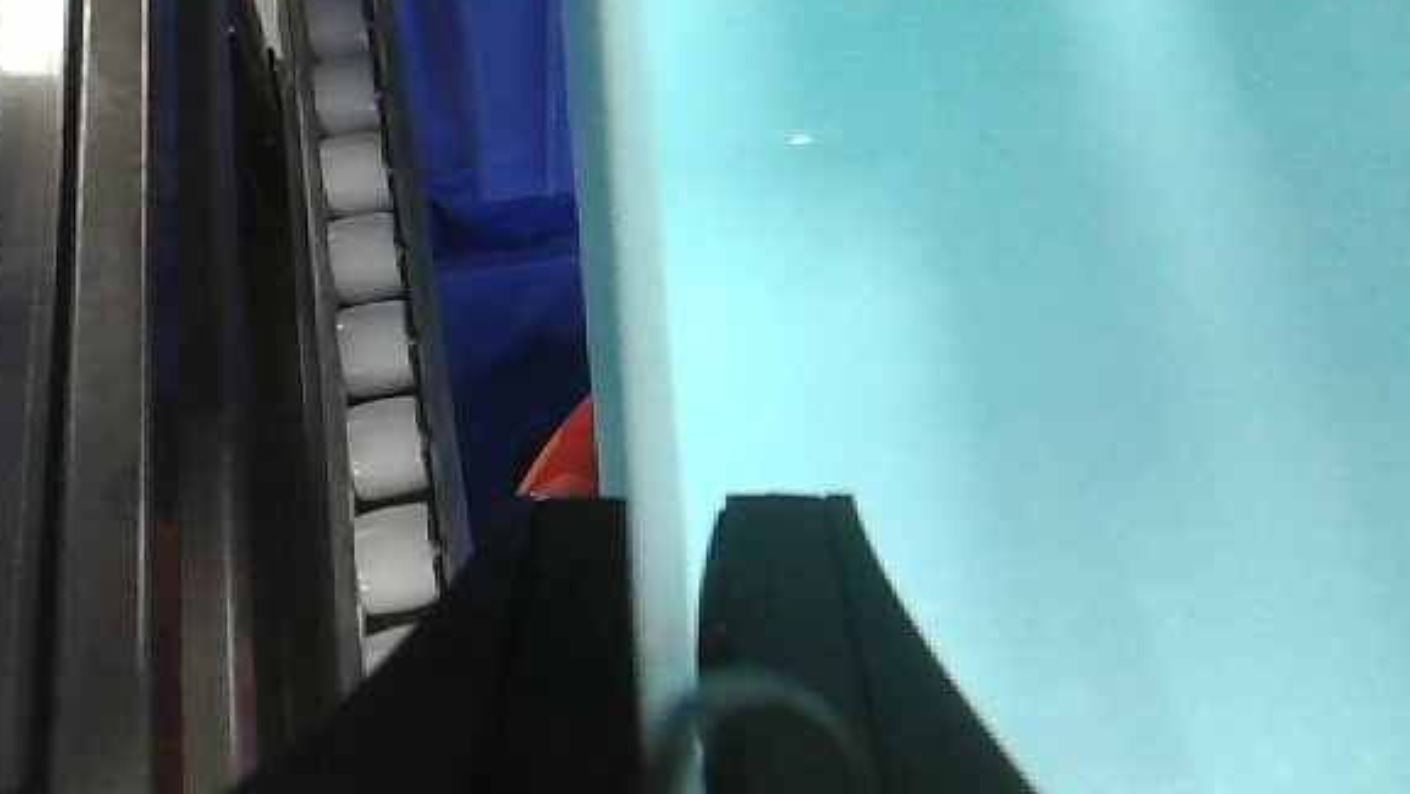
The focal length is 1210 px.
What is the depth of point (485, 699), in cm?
7.9
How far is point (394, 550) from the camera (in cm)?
35.3
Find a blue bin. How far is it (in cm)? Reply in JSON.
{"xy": [1056, 265], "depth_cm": 22.3}
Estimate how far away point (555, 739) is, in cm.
8.2
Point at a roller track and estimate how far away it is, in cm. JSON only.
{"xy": [357, 235], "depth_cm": 41.0}
